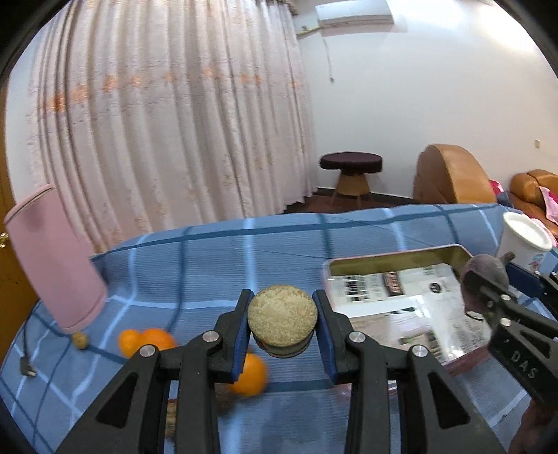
1. Length of the straight line joining the spot at (431, 124) and the pink tin at (391, 260)? Report lengths in m. Roughly is fine. Digits only.
2.3
2. Length of the straight line joining the spot at (170, 320) and the spot at (344, 105)? Report lengths in m. Roughly is fine. Digits only.
2.5
3. Length of the straight line joining the spot at (378, 104) and the spot at (257, 148)? Report lengths in m. Roughly is fine. Digits only.
1.4
4. Length of the straight line joining the spot at (453, 265) and the spot at (201, 92)? Report lengths in m. Roughly is fine. Digits only.
1.4
5. Need depth of the spot at (344, 105) from the camera. Report lengths in m. Roughly is fine. Digits only.
1.9
6. Find the distance between the pink tin at (391, 260) and the camera. Report lengths in m. Roughly is fine. Digits only.
0.2
